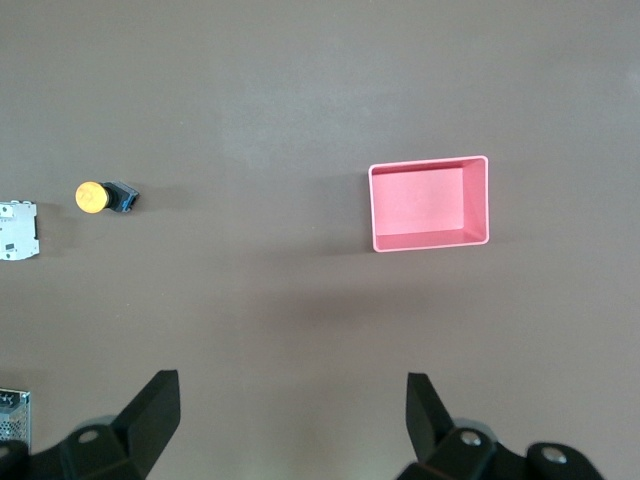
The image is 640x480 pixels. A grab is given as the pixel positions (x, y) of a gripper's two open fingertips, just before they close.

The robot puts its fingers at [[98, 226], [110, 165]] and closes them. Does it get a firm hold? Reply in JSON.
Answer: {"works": true}

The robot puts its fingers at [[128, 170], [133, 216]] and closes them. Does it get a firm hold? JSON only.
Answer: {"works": false, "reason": "slips"}

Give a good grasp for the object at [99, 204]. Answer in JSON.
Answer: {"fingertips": [[100, 173], [108, 218]]}

